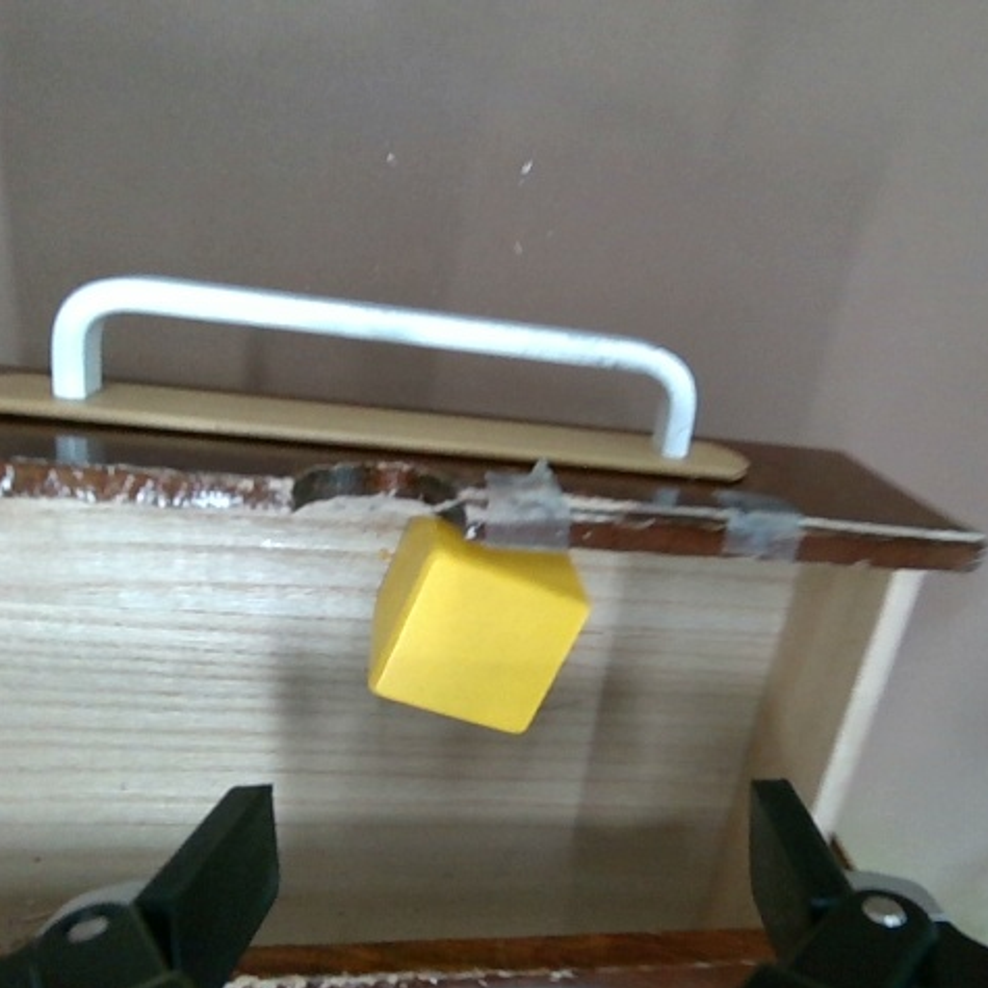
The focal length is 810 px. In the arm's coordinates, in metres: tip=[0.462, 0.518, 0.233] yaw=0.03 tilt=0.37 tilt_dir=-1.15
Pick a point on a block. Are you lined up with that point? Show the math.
Block: at (475, 625)
Where the gripper would land: (492, 635)
Offset right in the picture ≈ -0.005 m
Offset up in the picture ≈ 0.004 m
Picture right, in the arm's axes = (cos(yaw), sin(yaw)) = (cos(0.03), sin(0.03)) = (1.000, 0.030)
Picture up, in the arm's axes = (-sin(yaw), cos(yaw)) = (-0.030, 1.000)
Move = offset right * picture right + offset up * picture up = -0.005 * (1.000, 0.030) + 0.004 * (-0.030, 1.000) = (-0.005, 0.004) m
Goal = tip + move = (0.462, 0.518) + (-0.005, 0.004) = (0.457, 0.522) m
Length of the move = sqrt((-0.005)^2 + 0.004^2) = 0.006 m
Lined up (within 0.02 m)? 0.006 < 0.02, so yes
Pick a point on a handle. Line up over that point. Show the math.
Handle: at (115, 296)
Where the gripper would land: (492, 635)
Offset right in the picture ≈ -0.081 m
Offset up in the picture ≈ 0.088 m
Picture right, in the arm's axes = (cos(yaw), sin(yaw)) = (cos(0.03), sin(0.03)) = (1.000, 0.030)
Picture up, in the arm's axes = (-sin(yaw), cos(yaw)) = (-0.030, 1.000)
Move = offset right * picture right + offset up * picture up = -0.081 * (1.000, 0.030) + 0.088 * (-0.030, 1.000) = (-0.084, 0.086) m
Goal = tip + move = (0.462, 0.518) + (-0.084, 0.086) = (0.378, 0.604) m
Length of the move = sqrt((-0.084)^2 + 0.086^2) = 0.120 m
Already lined up (within 0.02 m)? 0.120 >= 0.02, so no
